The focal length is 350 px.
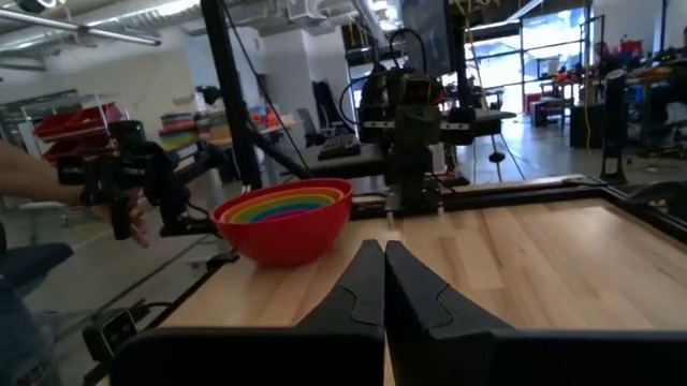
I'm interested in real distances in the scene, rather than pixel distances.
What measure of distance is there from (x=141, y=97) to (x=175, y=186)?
363.0 centimetres

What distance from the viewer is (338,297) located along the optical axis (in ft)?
0.23

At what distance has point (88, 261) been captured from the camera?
2992 millimetres

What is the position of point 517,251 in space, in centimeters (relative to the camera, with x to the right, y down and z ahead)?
(26.4, 8.7, 53.4)

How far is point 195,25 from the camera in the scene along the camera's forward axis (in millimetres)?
3816

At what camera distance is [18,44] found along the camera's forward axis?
369.9cm

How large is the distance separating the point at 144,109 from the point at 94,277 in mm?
2013

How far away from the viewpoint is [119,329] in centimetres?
42.7

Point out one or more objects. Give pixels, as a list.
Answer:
- bowls [284,219]

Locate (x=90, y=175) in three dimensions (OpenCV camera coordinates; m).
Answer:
(-0.510, -0.038, 0.697)

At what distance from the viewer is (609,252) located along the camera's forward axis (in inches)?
19.20

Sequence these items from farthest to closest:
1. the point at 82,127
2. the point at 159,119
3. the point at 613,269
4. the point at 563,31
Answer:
the point at 563,31 > the point at 82,127 > the point at 159,119 > the point at 613,269

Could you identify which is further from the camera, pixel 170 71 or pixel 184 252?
pixel 170 71

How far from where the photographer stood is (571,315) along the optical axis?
0.38 m

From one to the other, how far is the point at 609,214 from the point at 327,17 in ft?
16.31

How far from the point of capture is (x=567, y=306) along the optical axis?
1.293 feet

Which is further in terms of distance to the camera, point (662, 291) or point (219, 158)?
point (219, 158)

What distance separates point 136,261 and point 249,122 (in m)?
2.67
